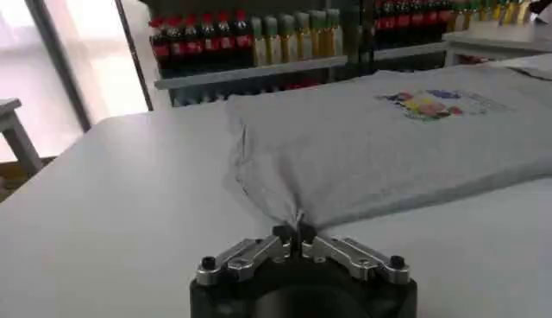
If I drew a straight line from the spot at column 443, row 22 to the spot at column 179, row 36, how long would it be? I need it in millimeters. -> 1188 mm
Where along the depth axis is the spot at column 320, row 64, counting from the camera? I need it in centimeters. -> 132.8 cm
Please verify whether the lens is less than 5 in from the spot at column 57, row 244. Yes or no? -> No
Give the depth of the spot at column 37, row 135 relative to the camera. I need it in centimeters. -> 194.1 cm
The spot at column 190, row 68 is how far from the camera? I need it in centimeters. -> 126.4 cm
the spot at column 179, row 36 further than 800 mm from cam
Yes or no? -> Yes
